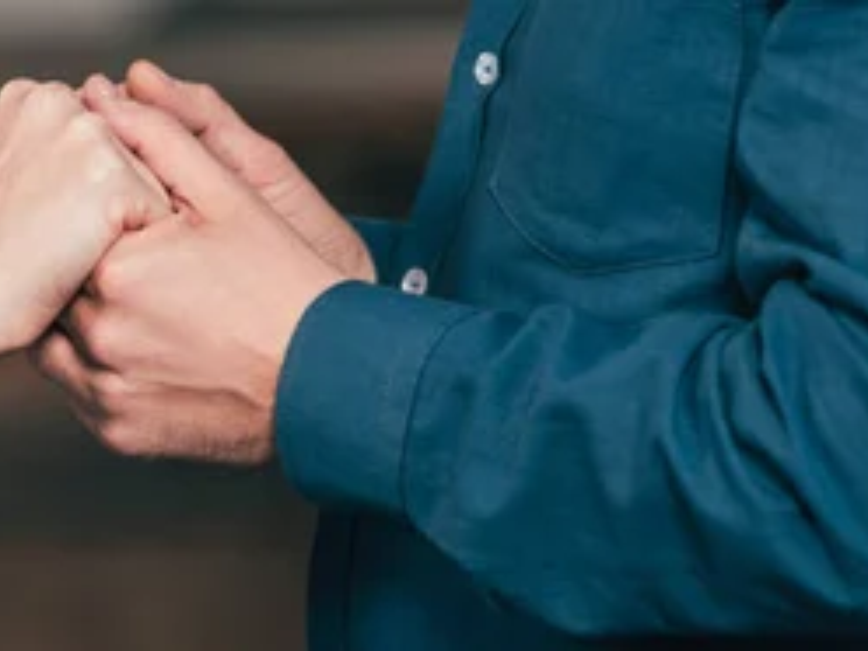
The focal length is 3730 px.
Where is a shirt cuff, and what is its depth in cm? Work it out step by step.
Location: (355, 393)
Opposite edges: (323, 505), (383, 288)
Size in pixels = sqrt((383 - 323)^2 + (505 - 288)^2) = 225 px
Real size ≈ 9.5 cm
Depth = focal length * real size / size in pixels = 3730 * 9.5 / 225 = 157.5 cm
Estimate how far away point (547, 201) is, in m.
1.62
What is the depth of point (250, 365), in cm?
162.7
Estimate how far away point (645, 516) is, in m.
1.51
